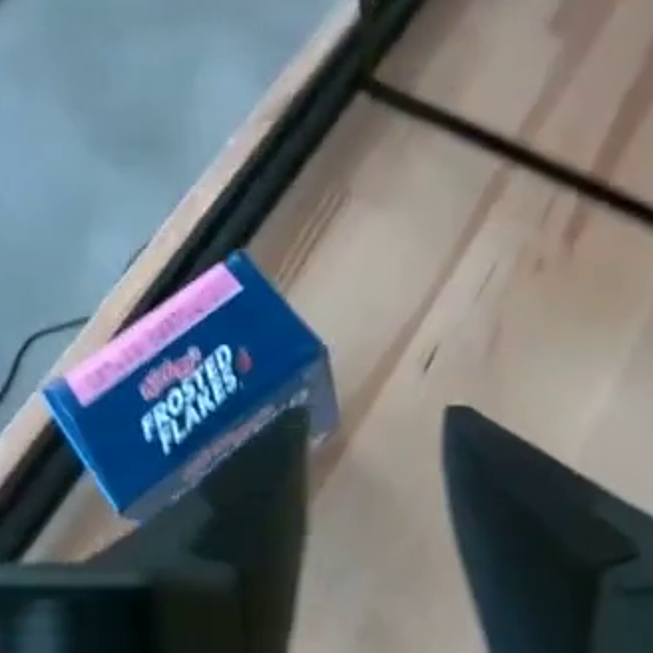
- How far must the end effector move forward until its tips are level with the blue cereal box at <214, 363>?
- Approximately 79mm.
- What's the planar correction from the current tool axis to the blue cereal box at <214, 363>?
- You'd move 44mm left and 20mm down.
